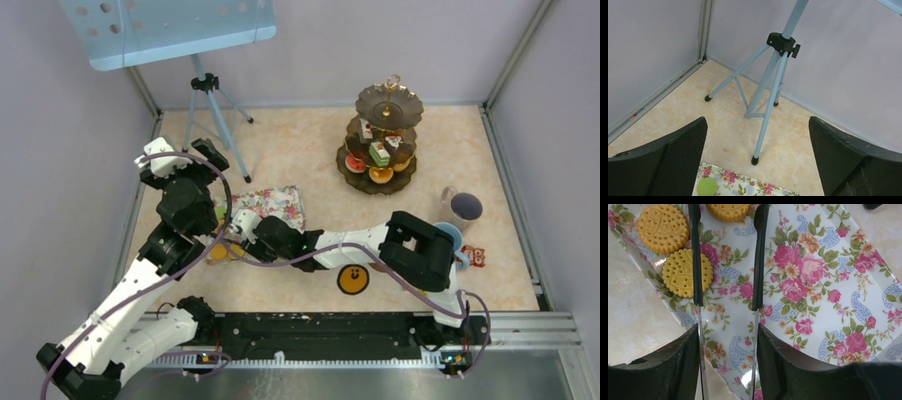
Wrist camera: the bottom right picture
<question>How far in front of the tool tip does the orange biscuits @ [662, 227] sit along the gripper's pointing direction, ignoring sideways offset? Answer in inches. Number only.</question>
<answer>3</answer>
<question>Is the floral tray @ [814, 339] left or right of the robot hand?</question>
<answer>right</answer>
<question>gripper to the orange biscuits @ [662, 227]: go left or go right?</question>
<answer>left</answer>
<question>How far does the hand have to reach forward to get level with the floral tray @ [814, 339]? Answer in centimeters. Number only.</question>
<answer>1</answer>
